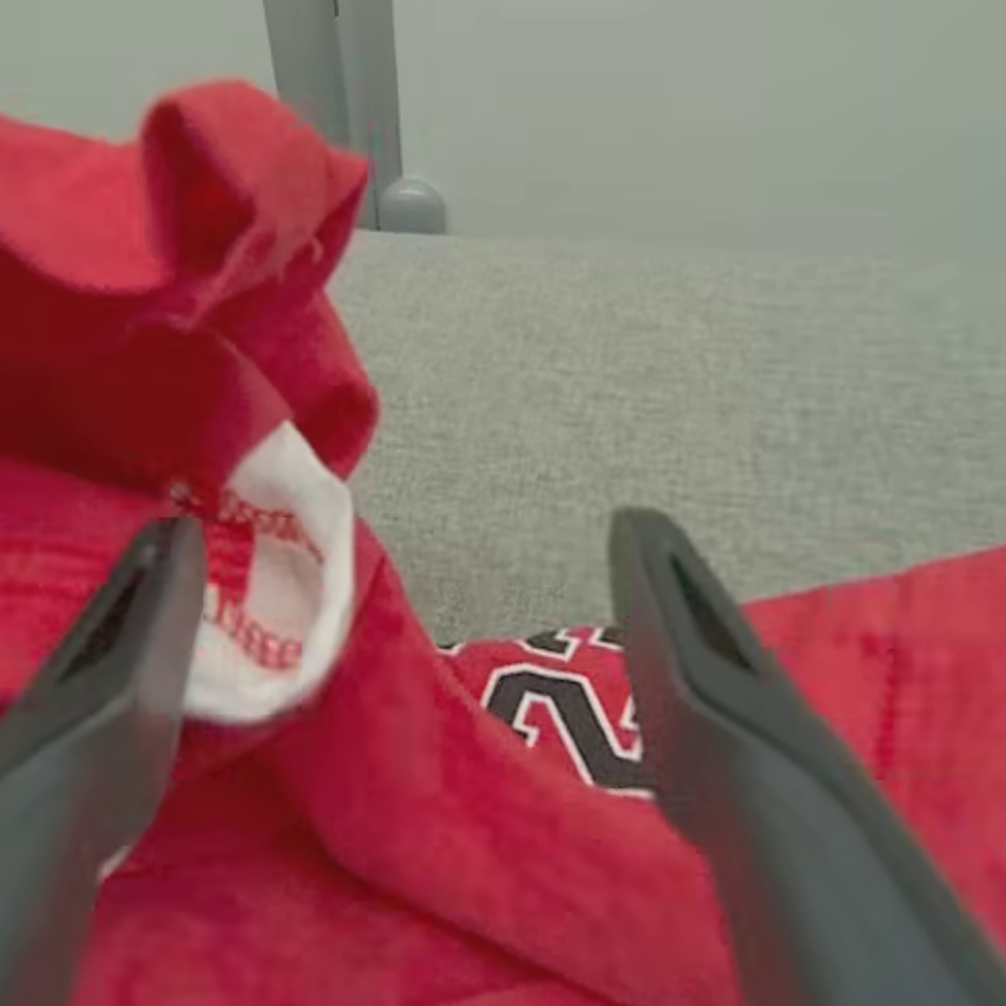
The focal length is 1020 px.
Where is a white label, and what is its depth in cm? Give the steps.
Pixel: (286, 592)
Opposite edges: (258, 723), (304, 437)
Size in the image = sqrt((304 - 258)**2 + (723 - 437)**2) = 290 px
True size ~ 3.0 cm
Depth = focal length * true size / size in the image = 1020 * 3.0 / 290 = 10.6 cm
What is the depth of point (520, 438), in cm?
22.1
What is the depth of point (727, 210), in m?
0.56
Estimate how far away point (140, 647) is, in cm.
8.9
